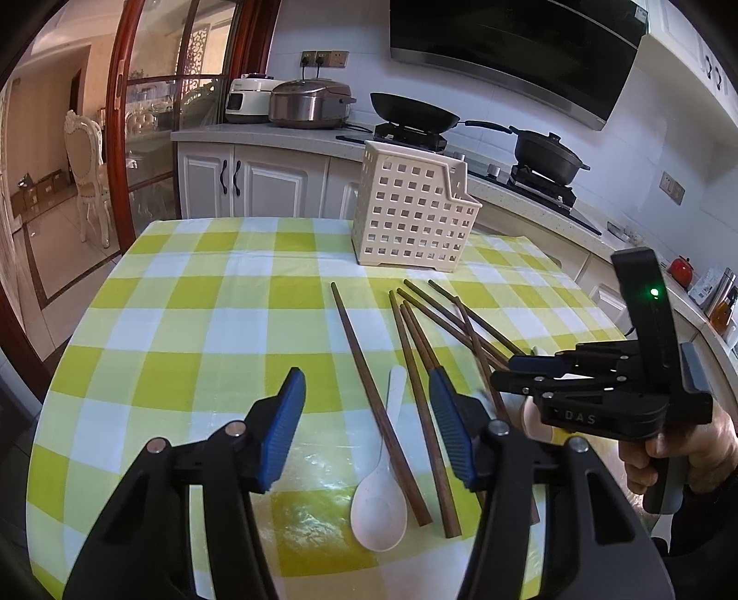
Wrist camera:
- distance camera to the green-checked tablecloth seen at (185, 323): 0.227 m
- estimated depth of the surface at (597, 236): 0.538 m
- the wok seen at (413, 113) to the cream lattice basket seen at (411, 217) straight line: 0.609 m
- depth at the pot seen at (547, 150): 0.619 m
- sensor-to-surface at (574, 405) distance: 0.123 m
